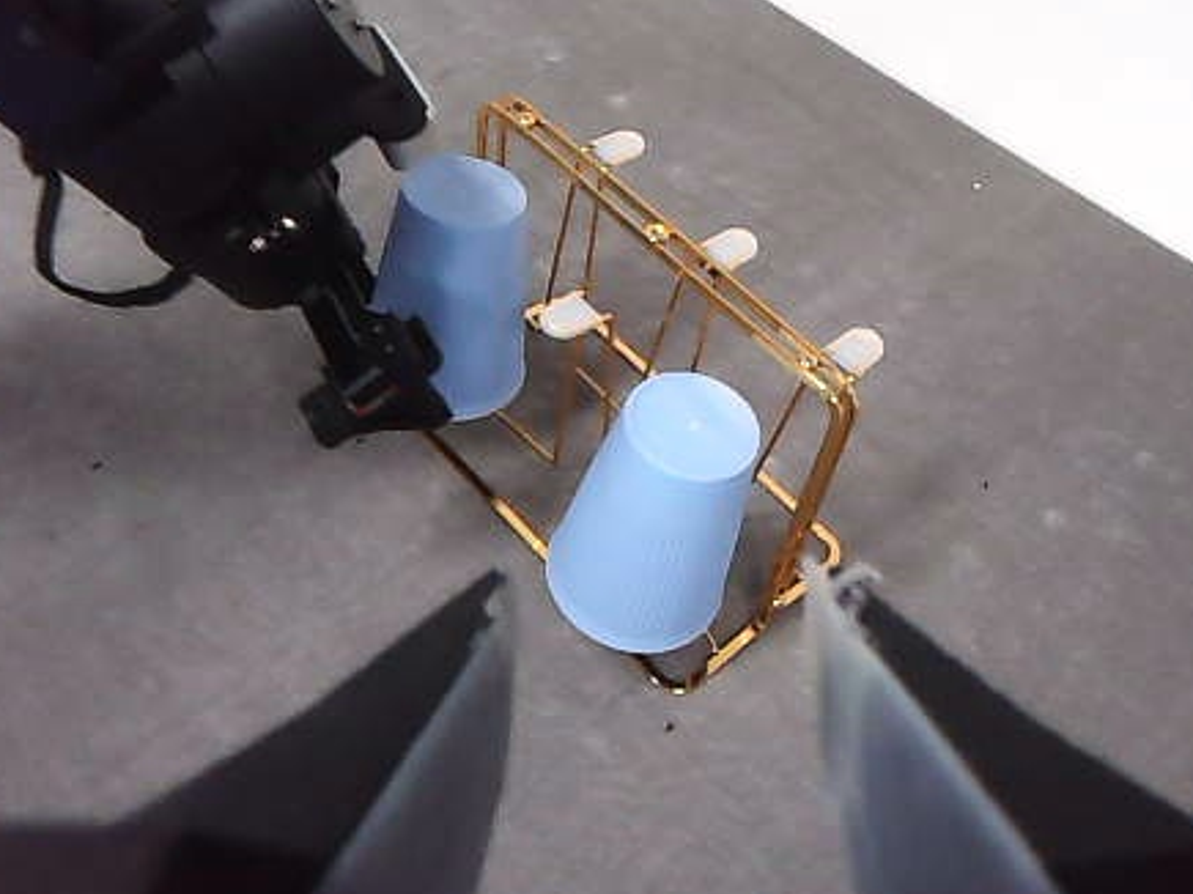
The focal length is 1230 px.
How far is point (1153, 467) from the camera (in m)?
0.720
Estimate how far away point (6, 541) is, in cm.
55.4
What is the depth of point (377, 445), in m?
0.627
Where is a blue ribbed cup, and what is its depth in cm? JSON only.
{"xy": [643, 544], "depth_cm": 48.8}
